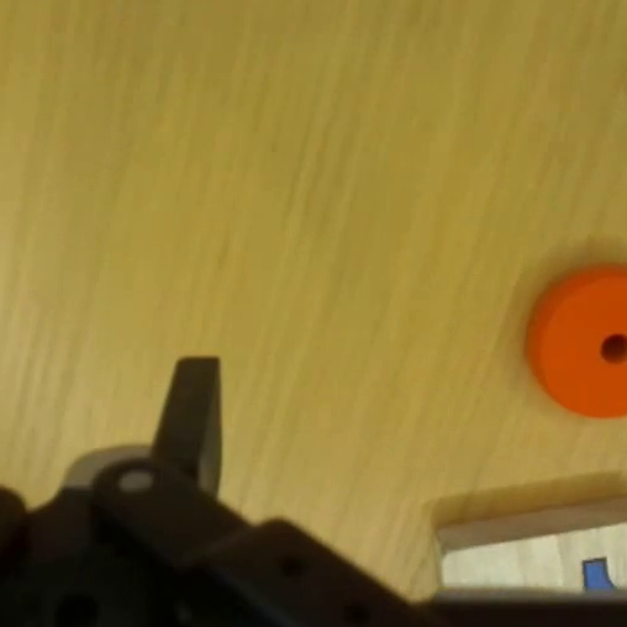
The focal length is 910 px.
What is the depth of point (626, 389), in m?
0.213
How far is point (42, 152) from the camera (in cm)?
20.7
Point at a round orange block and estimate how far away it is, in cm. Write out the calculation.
Position in the image: (588, 348)
Edges: (606, 263), (606, 417)
Size in the image = 417 - 263 = 154 px
Real size ≈ 3.7 cm
Depth = focal length × real size / size in the image = 910 × 3.7 / 154 = 21.9 cm
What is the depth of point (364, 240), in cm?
21.3
